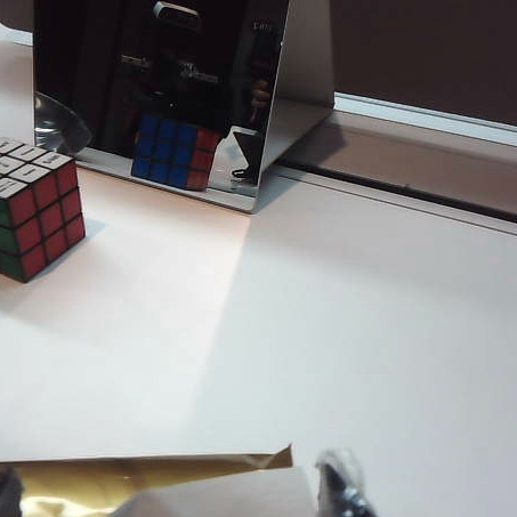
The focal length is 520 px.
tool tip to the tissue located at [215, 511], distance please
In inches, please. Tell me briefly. From the end effector fingertips to the tissue located at [215, 511] it is 0.6 in.
